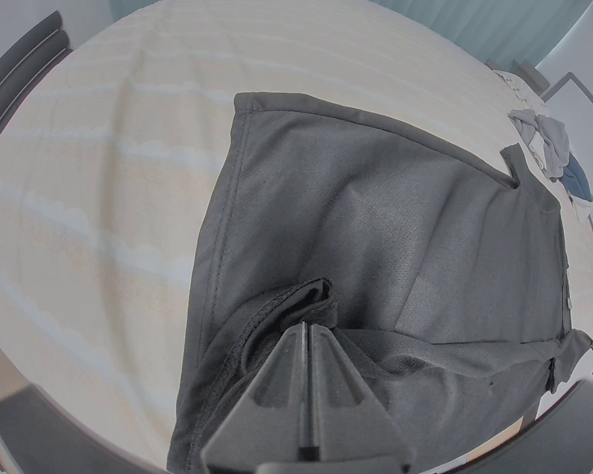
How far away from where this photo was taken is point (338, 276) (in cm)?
11.5

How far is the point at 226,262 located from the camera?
10.7cm

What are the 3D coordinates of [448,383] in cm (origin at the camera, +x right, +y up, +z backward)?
(11.1, -11.1, -10.4)

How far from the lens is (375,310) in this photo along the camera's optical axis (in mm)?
110

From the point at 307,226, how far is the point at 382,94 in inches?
8.16

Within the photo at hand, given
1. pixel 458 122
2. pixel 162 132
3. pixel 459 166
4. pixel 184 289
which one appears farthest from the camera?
pixel 458 122

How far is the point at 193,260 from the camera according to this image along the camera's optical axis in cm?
10.9

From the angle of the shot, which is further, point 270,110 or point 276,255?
point 270,110

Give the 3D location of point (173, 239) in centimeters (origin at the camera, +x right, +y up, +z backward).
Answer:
(-7.5, -0.2, -11.1)

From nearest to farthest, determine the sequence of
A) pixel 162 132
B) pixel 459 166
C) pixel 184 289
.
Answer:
pixel 184 289 < pixel 162 132 < pixel 459 166

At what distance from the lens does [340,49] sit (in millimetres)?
222

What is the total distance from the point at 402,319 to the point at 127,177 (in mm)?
211

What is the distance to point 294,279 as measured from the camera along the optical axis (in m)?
0.112

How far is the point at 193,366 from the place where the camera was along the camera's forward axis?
0.298ft

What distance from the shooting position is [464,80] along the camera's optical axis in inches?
12.54

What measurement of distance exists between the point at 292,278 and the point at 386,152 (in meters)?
0.129

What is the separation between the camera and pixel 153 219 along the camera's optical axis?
112mm

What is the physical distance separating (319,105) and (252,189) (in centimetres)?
9.8

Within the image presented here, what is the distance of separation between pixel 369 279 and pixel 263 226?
70 millimetres

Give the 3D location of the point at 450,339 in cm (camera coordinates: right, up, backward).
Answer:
(11.1, -7.6, -11.3)

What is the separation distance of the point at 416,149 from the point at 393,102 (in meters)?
0.084

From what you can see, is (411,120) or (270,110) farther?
(411,120)

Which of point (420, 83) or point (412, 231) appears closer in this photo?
point (412, 231)
